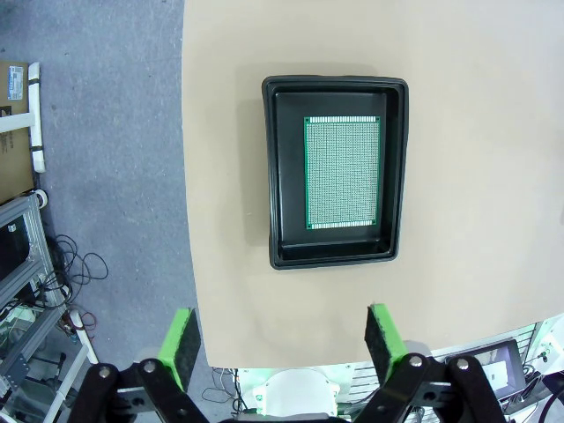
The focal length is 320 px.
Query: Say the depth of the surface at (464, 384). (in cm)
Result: I'd say 7.9cm.
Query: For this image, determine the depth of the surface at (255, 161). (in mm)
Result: Around 318mm.
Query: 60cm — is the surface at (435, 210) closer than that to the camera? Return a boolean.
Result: true
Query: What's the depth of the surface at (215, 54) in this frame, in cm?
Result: 27.7cm or so.
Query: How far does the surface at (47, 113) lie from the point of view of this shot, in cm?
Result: Looks like 103.3cm.
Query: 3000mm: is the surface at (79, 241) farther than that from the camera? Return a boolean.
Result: false
